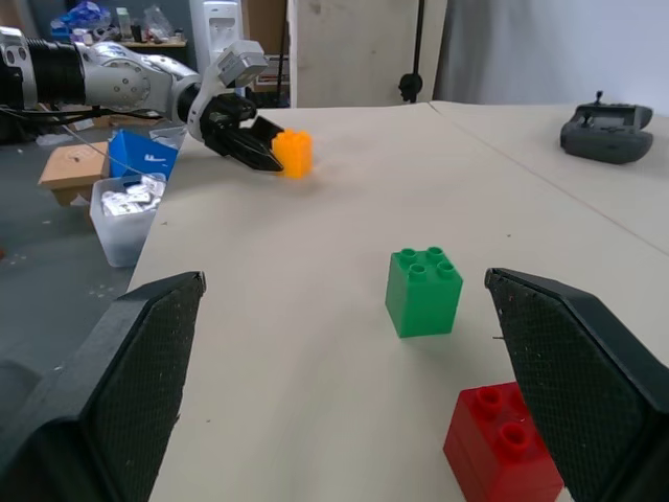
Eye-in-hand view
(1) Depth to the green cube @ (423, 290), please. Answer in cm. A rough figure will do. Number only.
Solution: 22
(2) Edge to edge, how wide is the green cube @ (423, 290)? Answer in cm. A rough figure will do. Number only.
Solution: 4
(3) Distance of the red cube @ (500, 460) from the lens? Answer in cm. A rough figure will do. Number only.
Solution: 13
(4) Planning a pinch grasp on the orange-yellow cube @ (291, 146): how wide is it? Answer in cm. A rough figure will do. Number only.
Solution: 4
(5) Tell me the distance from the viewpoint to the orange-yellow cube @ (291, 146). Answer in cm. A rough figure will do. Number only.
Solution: 41
